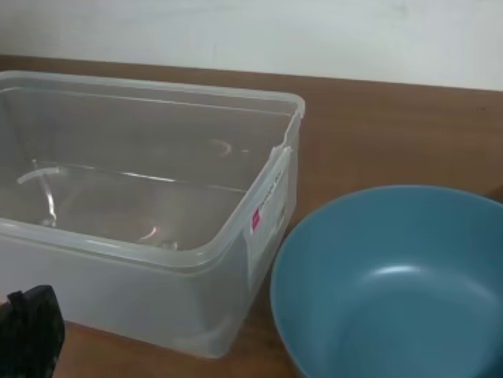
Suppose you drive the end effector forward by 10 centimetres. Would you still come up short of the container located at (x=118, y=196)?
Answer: Yes.
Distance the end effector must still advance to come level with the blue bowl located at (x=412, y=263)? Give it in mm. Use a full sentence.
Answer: The forward distance from the fingertips along the gripper's pointing direction to the blue bowl located at (x=412, y=263) is 179 millimetres.
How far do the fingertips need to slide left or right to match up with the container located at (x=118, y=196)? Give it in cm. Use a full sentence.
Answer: The left/right gap between the gripper fingers and the container located at (x=118, y=196) measures 15.3 centimetres to the left.
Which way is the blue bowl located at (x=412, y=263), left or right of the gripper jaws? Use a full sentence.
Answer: To grasp the blue bowl located at (x=412, y=263), the jaws have to slide right.
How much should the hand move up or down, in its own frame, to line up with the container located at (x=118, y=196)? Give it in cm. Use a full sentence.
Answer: The TCP, moving up or down in the gripper frame to center on the container located at (x=118, y=196), needs to go 14.9 centimetres down.
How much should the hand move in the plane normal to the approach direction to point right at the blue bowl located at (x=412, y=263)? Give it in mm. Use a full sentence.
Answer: The in-plane displacement from the gripper axis to the blue bowl located at (x=412, y=263) amounts to 89 millimetres to the right and 134 millimetres down.
